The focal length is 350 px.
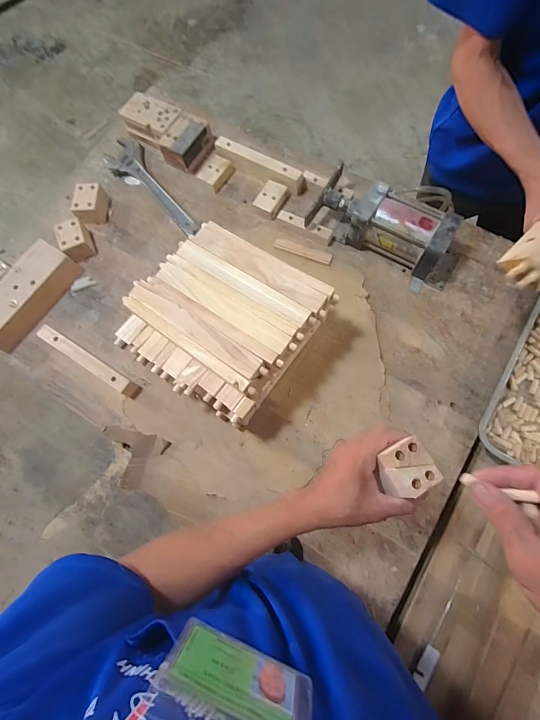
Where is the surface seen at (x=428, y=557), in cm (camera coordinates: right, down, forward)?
(27.0, 33.6, 59.1)

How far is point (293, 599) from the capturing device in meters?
0.38

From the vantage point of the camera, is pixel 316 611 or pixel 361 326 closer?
pixel 316 611

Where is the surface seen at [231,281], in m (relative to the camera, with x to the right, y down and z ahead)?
(-0.064, -0.128, 0.567)

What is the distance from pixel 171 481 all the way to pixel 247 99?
7.039 feet

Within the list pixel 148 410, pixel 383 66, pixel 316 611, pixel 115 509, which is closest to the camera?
pixel 316 611

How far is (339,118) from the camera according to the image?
189.8 cm

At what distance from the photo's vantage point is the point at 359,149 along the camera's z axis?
1810 mm

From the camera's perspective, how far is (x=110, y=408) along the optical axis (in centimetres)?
66.2

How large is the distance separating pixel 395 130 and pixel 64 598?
215.8cm

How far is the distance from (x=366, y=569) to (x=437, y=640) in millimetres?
146

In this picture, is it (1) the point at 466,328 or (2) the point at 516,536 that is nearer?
(2) the point at 516,536

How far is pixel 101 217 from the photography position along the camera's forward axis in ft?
2.60

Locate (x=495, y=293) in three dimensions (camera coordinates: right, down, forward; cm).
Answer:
(45.5, -13.3, 70.0)

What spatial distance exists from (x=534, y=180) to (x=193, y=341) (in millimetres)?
558

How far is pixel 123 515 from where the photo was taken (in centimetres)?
139.2

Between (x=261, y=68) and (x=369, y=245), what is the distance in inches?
77.38

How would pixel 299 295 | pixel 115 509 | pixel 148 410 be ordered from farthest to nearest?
pixel 115 509
pixel 148 410
pixel 299 295

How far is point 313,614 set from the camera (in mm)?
362

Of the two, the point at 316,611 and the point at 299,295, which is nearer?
the point at 316,611

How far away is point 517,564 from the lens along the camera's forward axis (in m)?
0.27

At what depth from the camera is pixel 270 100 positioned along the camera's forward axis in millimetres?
1964

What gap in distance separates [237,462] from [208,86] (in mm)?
2277
